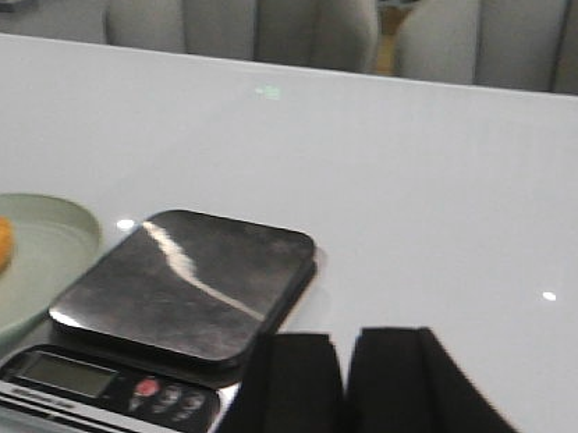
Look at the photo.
Find the distance between point <137, 16> and the camera. Relative to the camera, point <137, 16> sits at a depth of 119.8 centimeters.
What distance separates point <468, 4> from point <353, 249>? The actual distance between point <468, 4> and point <353, 249> is close to 68.0 centimeters.
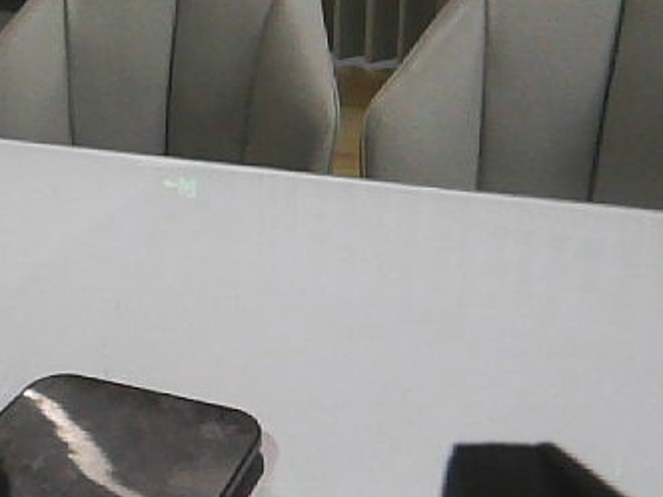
Find the distance between point <284, 30> and the camera. Relative to the camera, point <284, 30> sits at a depth of 116.9 centimeters.
What distance separates point <38, 102> from point <284, 30>? The actual distance between point <38, 102> and point <284, 30> is close to 33.1 centimeters.
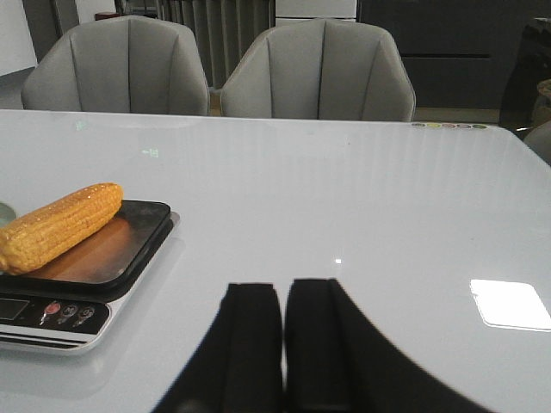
Find the distance between point <381, 75> and the camera. Relative to the camera, point <381, 75> sits at a depth of 102.4 centimeters.
What distance separates point <297, 311> from point <381, 75>? The actual distance between point <297, 311> and point <381, 75> is close to 101.0 centimeters.
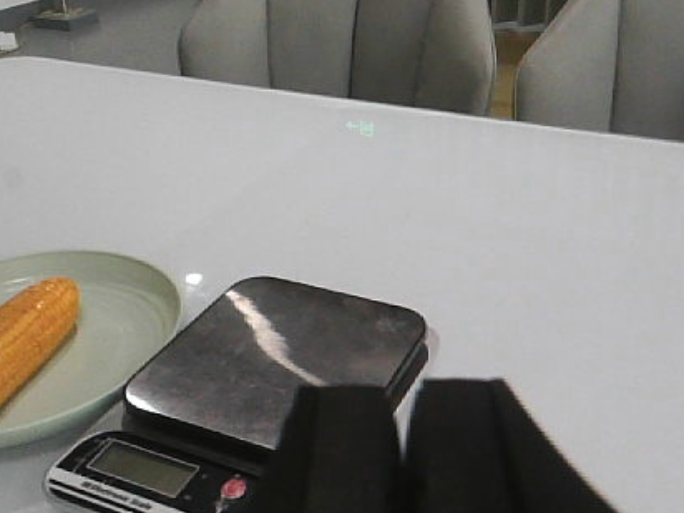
Find the distance between point <34, 261> and the camera. Relative to the camera, point <34, 261> sits at a depth of 60.6 centimeters.
What distance separates point <198, 107> from point <626, 198>? The actual distance between point <198, 107> and point <626, 198> is close to 50.4 centimeters.
